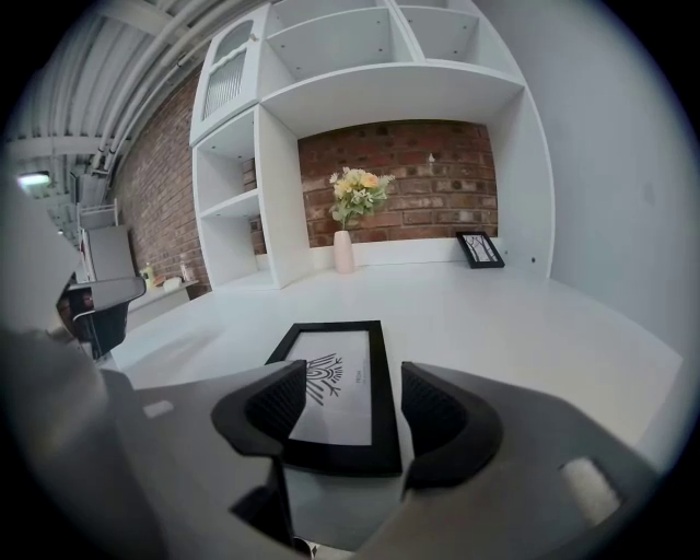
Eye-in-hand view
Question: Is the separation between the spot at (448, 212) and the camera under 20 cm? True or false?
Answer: False

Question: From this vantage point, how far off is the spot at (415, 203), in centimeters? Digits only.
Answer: 56

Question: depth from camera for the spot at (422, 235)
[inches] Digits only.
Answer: 23

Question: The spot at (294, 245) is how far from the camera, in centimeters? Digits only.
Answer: 48

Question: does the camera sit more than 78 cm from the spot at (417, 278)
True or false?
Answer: False

